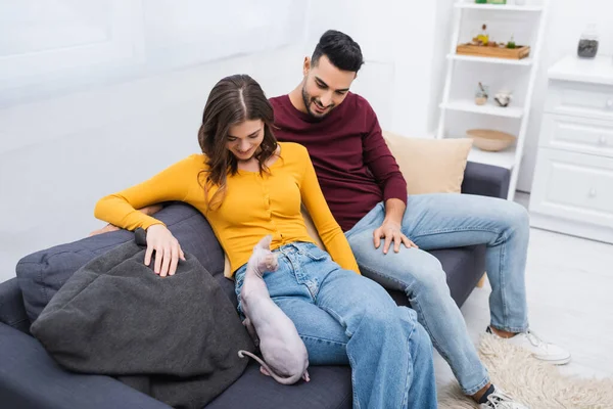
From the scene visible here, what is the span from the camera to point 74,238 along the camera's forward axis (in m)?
1.87

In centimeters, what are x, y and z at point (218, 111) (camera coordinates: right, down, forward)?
(-22, -23, 145)

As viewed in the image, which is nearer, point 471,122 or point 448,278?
point 448,278

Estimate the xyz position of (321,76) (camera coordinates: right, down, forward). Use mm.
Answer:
(44, -382, 1715)

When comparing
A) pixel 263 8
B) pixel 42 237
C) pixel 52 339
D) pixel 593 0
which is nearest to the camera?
pixel 52 339

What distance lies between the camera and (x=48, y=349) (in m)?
1.05

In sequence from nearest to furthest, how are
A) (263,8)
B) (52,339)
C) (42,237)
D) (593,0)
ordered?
(52,339)
(42,237)
(263,8)
(593,0)

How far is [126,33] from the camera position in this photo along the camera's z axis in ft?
6.15

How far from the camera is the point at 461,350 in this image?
1534mm

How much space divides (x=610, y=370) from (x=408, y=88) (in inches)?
72.5

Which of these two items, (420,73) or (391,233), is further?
(420,73)

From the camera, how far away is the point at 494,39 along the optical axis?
3166 millimetres

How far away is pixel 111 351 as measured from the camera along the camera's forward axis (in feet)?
3.70

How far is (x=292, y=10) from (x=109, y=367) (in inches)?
78.5

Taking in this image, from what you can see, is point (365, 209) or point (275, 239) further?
point (365, 209)

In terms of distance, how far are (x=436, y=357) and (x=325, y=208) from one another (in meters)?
0.68

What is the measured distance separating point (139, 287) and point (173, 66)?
1096mm

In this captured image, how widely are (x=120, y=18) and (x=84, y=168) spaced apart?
1.61 ft

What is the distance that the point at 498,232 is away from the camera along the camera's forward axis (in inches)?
71.9

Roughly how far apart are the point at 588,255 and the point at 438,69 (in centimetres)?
128

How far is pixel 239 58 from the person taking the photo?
2.40 m

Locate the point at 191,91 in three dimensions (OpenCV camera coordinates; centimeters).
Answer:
(-44, -43, 221)

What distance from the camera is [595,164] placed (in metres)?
2.70
